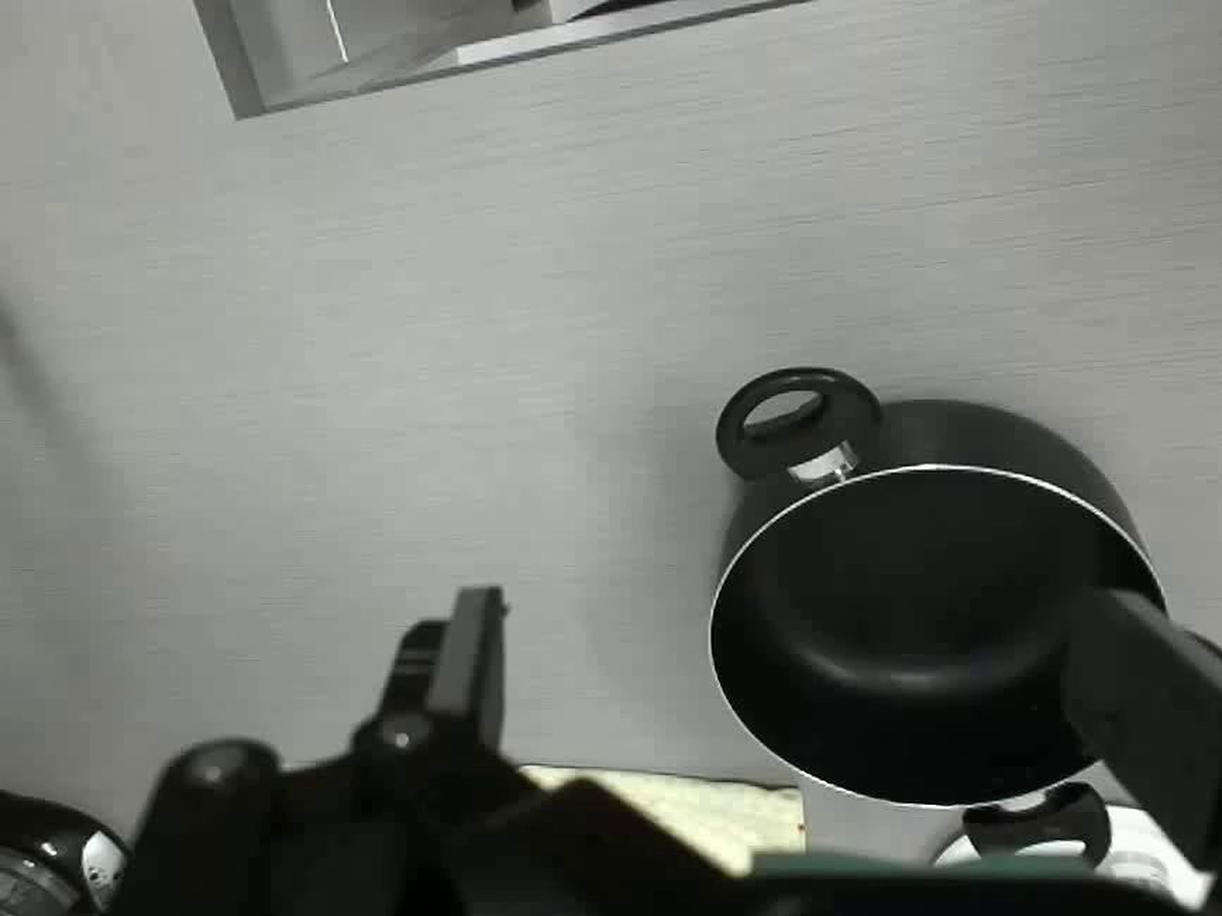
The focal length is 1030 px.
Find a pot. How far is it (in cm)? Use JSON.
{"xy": [928, 523], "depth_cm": 65.8}
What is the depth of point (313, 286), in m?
0.67
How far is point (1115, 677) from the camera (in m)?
0.15
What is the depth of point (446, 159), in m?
0.60
